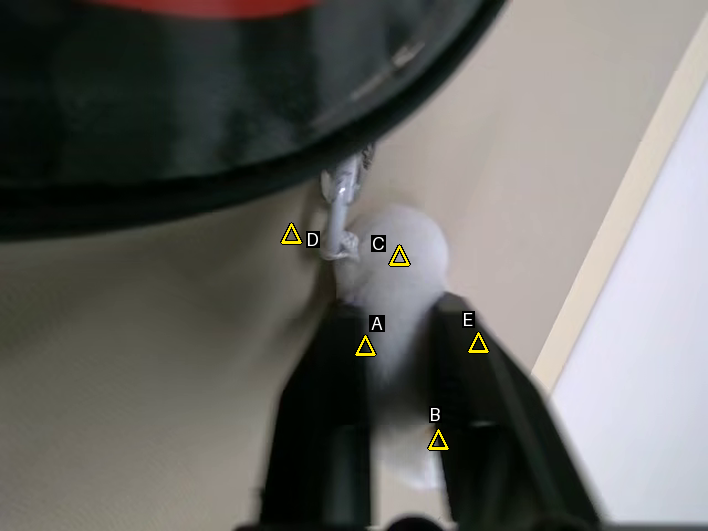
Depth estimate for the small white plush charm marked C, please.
I'd say 92 mm.
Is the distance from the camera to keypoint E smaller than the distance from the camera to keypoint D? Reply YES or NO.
YES
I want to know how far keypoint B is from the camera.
It's 73 mm away.
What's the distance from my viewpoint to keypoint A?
About 78 mm.
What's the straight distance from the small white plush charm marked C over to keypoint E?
I get 26 mm.
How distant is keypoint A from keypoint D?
Roughly 34 mm in a straight line.
